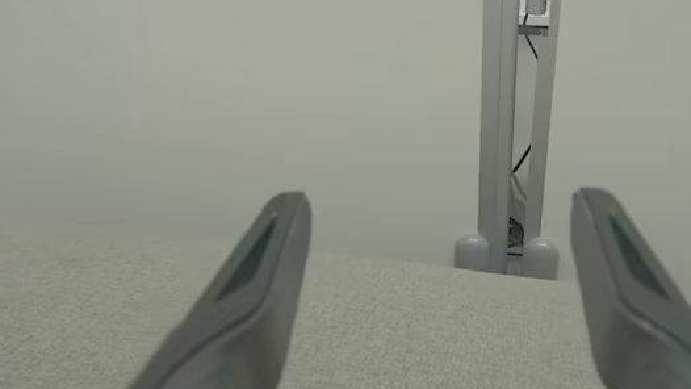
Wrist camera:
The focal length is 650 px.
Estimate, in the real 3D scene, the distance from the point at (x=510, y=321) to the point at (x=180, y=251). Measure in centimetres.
Estimated: 23.8cm.

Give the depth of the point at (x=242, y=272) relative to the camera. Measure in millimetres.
I'd say 94mm.

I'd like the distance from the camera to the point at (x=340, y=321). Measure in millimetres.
Depth: 386mm.

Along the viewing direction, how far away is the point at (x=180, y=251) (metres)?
It's about 0.488m away.

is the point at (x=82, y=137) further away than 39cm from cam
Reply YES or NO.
YES

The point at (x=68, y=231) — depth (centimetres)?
Approximately 52.6cm.

